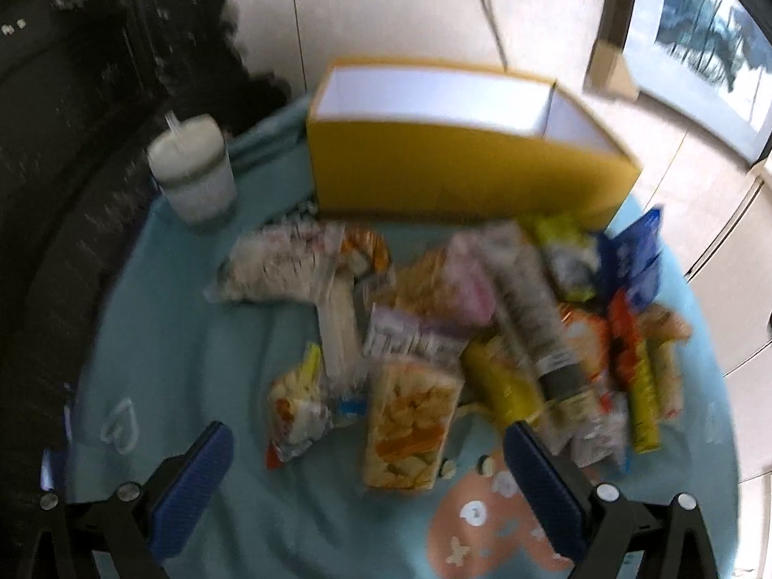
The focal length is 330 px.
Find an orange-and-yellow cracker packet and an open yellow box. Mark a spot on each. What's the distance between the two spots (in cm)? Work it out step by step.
Orange-and-yellow cracker packet: at (411, 433), depth ≈ 18.2 cm
Open yellow box: at (454, 165), depth ≈ 25.0 cm
Offset across the image ≈ 20.7 cm
Depth offset = 25.0 - 18.2 = 6.8 cm
Distance = √(offset across the image² + depth offset²) = √(20.7² + 6.8²) = 21.8 cm
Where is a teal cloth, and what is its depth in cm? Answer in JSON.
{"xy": [239, 551], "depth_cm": 17.9}
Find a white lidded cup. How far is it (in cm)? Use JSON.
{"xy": [193, 173], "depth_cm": 25.5}
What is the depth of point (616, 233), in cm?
32.6
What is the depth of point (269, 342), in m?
0.262
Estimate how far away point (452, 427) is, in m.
0.227
